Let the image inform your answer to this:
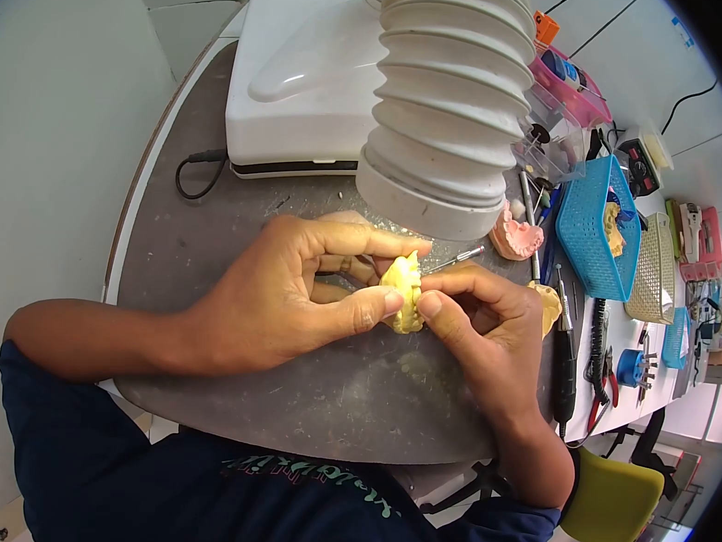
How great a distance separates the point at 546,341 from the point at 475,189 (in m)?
0.254

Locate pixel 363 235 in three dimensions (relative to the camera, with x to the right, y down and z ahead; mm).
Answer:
(1, -19, 150)

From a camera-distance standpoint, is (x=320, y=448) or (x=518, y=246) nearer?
(x=320, y=448)

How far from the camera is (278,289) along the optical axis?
0.132 meters

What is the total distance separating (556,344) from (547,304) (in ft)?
0.219

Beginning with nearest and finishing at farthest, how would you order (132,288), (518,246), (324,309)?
(324,309) → (132,288) → (518,246)

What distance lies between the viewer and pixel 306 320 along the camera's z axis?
130 millimetres

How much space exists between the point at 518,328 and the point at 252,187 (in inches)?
8.39

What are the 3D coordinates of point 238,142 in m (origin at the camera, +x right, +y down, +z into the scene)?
(-0.074, -0.082, 0.153)

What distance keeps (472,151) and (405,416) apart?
206 mm

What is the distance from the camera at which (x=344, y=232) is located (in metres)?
0.148

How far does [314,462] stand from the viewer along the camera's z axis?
258 millimetres

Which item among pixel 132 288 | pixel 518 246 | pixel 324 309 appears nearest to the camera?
pixel 324 309

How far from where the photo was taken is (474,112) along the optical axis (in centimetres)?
6.9

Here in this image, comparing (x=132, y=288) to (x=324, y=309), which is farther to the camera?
(x=132, y=288)

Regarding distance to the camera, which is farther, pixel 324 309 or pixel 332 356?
pixel 332 356

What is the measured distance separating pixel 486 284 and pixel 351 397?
129mm

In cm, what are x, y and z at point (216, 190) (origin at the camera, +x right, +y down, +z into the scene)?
(-11.3, -6.5, 19.9)

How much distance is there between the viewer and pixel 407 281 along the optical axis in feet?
0.507

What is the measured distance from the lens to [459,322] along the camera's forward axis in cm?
14.7

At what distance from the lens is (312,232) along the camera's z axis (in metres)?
0.142

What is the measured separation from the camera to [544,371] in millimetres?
250

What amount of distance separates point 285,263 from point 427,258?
5.14 inches
